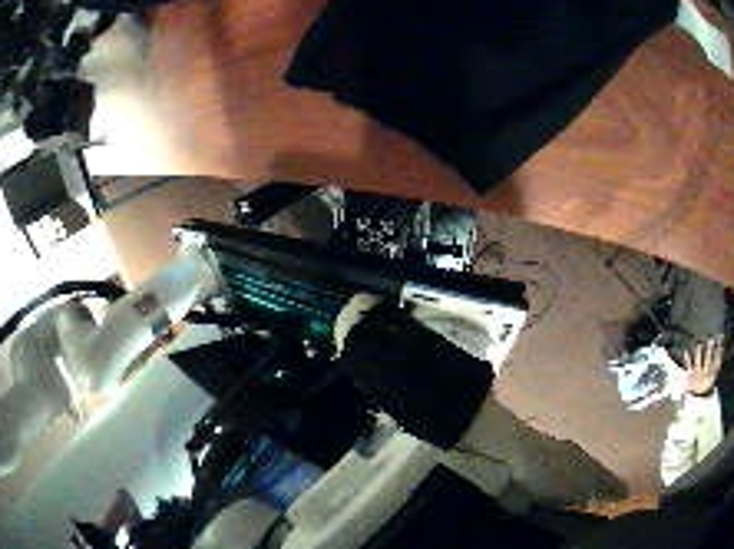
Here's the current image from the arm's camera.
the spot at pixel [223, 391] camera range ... 34.3 centimetres
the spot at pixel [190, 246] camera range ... 40.7 centimetres
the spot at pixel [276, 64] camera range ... 13.1 centimetres
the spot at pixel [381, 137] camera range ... 14.0 centimetres
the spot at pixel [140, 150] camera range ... 25.2 centimetres
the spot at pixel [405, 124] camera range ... 12.5 centimetres
